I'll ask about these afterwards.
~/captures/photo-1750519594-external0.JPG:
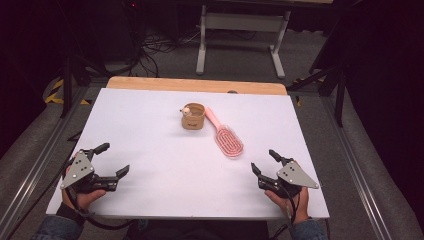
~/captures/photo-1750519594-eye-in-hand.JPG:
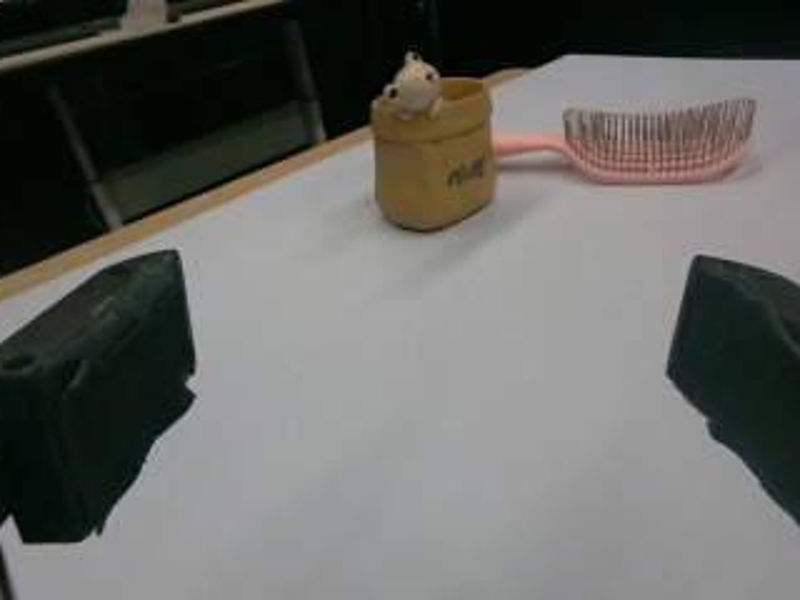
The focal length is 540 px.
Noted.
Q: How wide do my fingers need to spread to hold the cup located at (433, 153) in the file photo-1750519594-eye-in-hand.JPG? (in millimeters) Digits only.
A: 76
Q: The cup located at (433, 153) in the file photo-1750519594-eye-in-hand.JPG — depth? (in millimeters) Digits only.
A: 328
